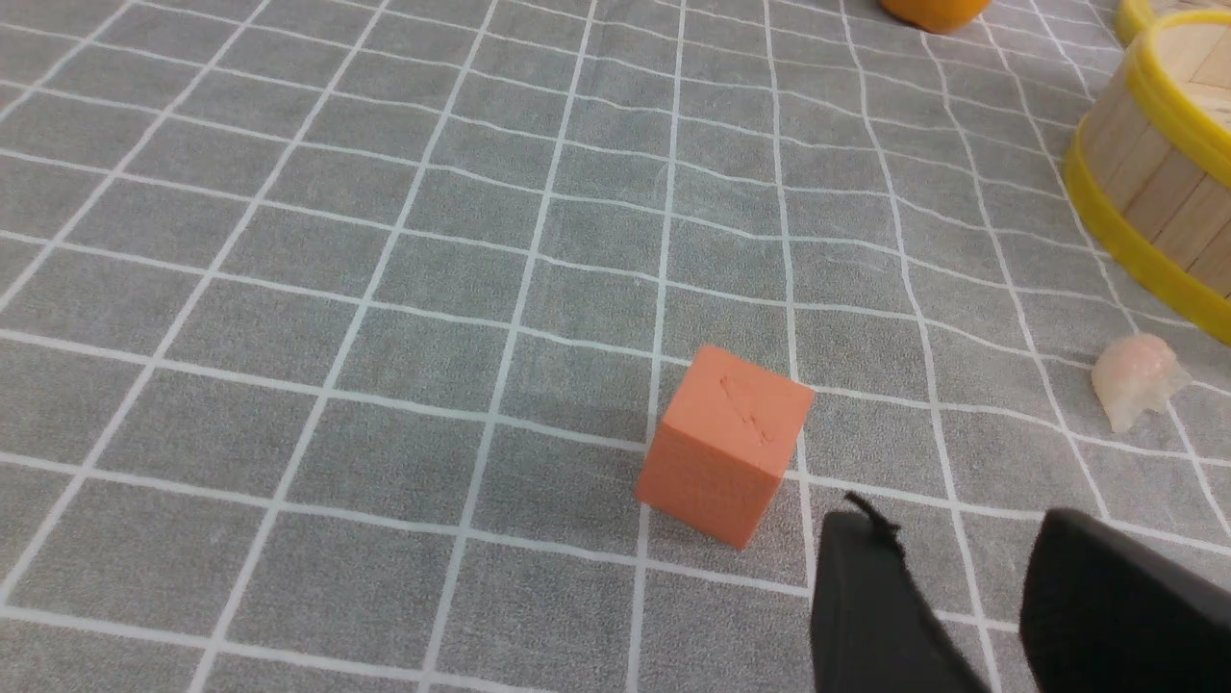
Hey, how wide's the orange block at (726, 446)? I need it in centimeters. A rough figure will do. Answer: 3 cm
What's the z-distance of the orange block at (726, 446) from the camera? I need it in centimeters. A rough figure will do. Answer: 22 cm
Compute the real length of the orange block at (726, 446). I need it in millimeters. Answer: 48 mm
